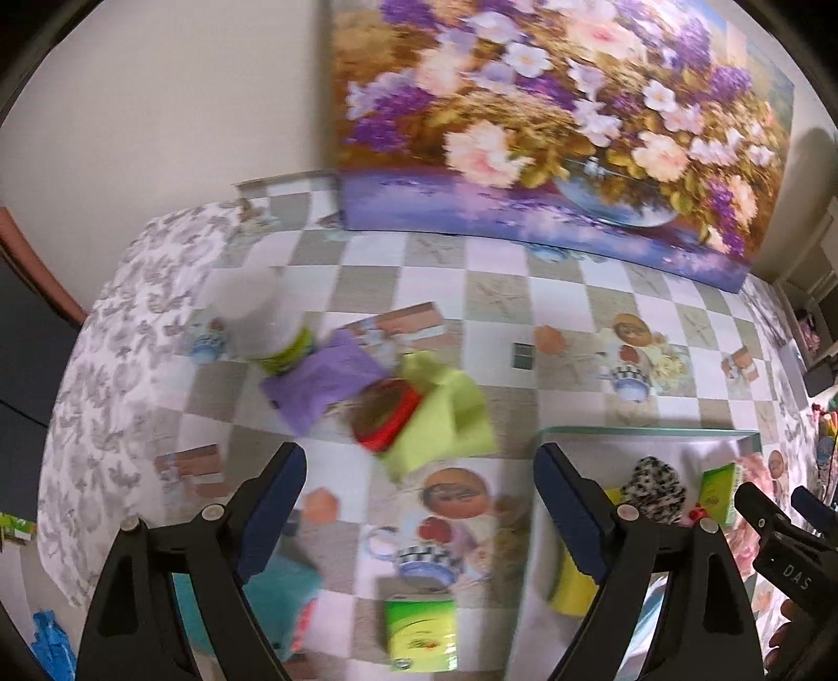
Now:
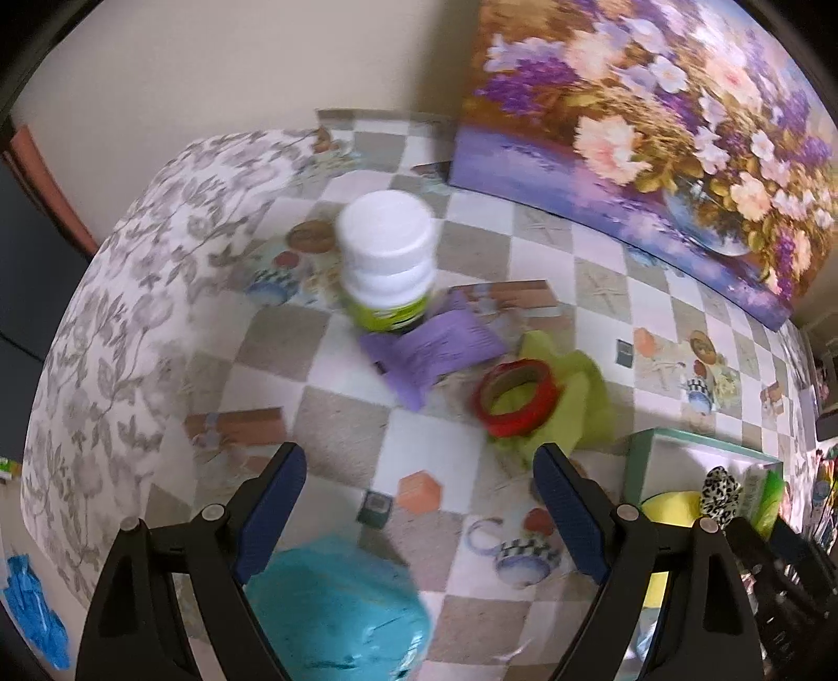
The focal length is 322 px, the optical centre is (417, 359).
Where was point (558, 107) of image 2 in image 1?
[422, 132]
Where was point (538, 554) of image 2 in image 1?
[438, 561]
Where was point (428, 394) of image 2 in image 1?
[319, 421]
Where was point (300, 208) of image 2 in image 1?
[228, 277]
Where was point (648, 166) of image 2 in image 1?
[530, 160]
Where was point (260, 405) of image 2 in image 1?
[203, 443]
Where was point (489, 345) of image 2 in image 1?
[367, 372]
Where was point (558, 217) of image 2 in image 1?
[452, 235]
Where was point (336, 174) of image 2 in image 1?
[257, 239]
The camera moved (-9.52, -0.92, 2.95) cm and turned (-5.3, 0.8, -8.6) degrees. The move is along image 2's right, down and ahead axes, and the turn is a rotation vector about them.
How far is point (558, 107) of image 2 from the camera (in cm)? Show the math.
In image 1: (422, 132)
Lens distortion: too large to triangulate
Estimated depth ≈ 20.9 cm
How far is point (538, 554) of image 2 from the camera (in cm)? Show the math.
In image 1: (438, 561)
Lens distortion: too large to triangulate
Estimated depth ≈ 18.9 cm
